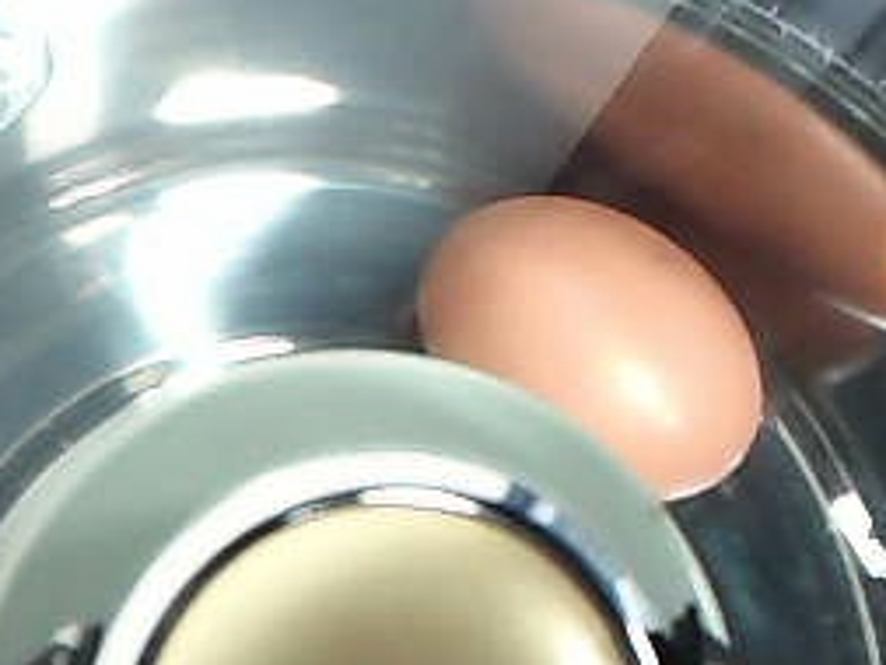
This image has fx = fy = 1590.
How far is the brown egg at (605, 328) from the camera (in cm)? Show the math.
Real size ≈ 5.0 cm
Edge pixels: (448, 231), (757, 423)
Size in the image = sqrt((757 - 448)^2 + (423 - 231)^2) = 364 px
Depth = focal length * real size / size in the image = 1590 * 5.0 / 364 = 21.8 cm
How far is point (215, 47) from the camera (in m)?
0.206
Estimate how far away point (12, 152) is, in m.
0.202
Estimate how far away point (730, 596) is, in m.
0.229
